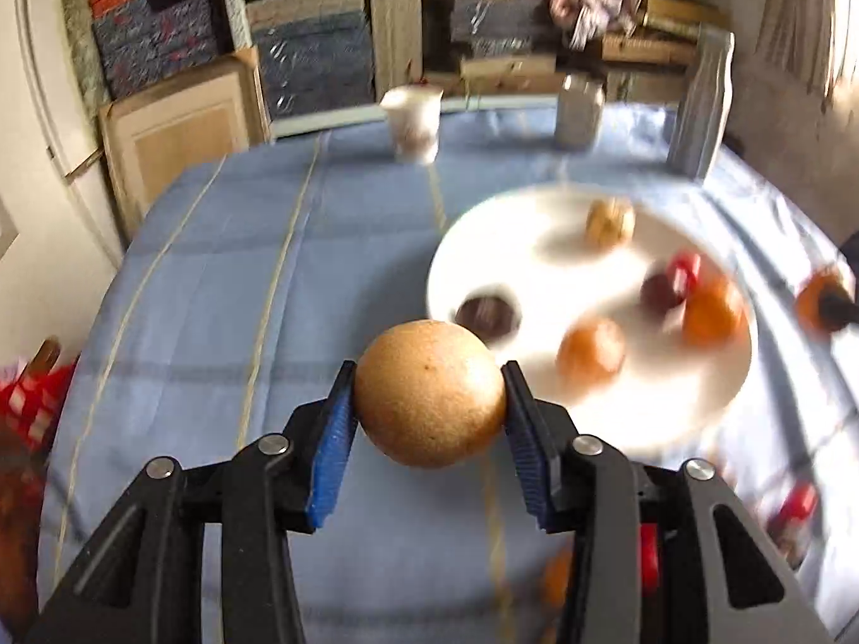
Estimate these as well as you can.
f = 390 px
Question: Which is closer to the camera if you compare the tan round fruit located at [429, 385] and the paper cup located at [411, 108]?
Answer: tan round fruit

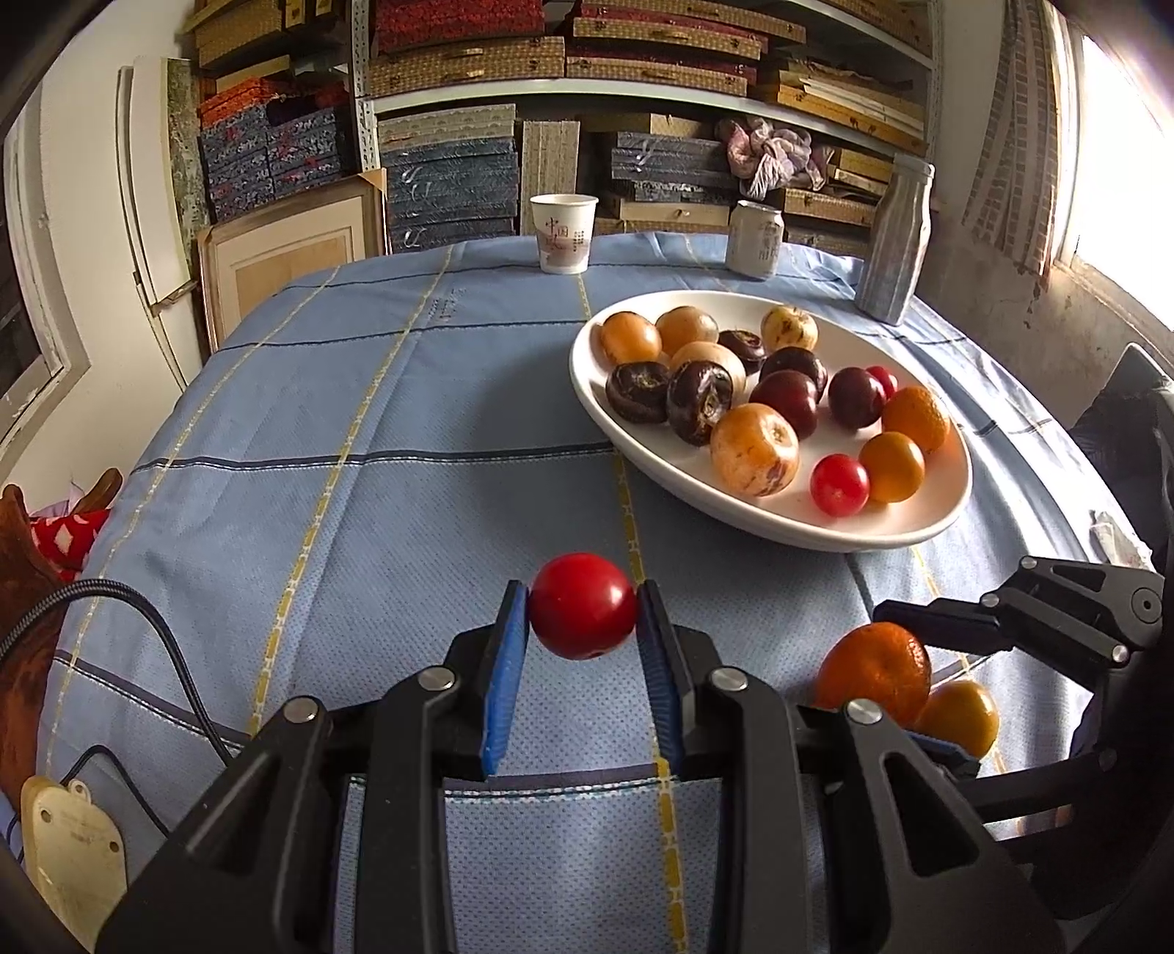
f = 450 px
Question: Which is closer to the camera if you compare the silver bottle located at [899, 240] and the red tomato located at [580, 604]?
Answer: red tomato

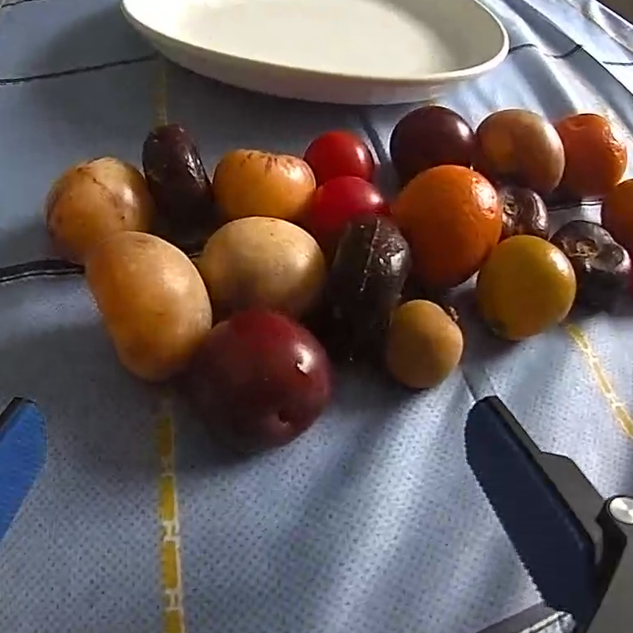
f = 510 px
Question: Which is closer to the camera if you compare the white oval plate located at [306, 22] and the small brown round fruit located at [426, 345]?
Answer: small brown round fruit

